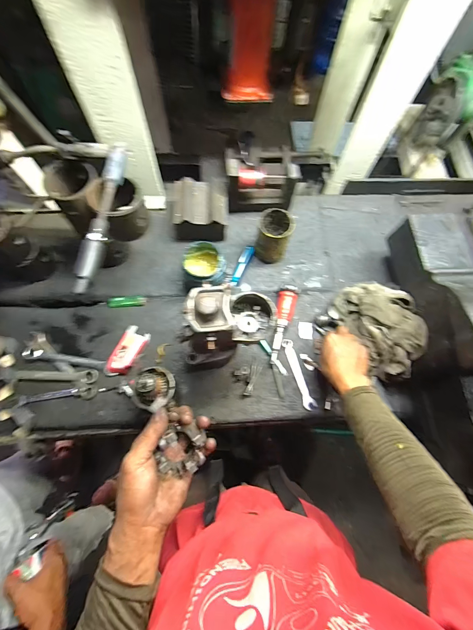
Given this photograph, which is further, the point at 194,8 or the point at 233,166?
the point at 194,8

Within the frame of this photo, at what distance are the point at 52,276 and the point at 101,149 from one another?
34.6 centimetres

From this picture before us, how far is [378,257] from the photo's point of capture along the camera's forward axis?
0.749m

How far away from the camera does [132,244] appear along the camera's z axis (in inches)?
27.34

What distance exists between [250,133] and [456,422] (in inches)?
86.87

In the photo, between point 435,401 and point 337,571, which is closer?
point 337,571

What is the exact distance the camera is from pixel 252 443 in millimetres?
1379

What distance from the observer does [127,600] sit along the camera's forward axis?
301 mm

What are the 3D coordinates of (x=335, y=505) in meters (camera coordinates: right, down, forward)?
(0.471, 0.905, 1.357)

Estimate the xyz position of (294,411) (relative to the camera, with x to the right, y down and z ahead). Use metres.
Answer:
(0.124, 0.204, 0.603)

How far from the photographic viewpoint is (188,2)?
1637mm

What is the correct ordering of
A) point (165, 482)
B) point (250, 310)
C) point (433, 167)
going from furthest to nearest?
1. point (433, 167)
2. point (250, 310)
3. point (165, 482)

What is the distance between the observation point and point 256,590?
28.4cm

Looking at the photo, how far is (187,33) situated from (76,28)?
5.572 ft

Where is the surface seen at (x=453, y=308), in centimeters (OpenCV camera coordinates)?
(33.9, -1.1, 44.5)

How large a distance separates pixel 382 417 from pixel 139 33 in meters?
1.071

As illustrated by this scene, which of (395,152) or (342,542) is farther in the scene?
(395,152)

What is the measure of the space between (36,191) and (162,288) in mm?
340

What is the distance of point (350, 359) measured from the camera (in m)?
0.528

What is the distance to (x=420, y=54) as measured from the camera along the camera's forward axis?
1.972ft

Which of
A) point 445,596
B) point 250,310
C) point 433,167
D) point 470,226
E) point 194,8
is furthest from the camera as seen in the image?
point 194,8

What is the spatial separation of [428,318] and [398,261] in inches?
6.96

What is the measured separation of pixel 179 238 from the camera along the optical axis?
2.400 ft
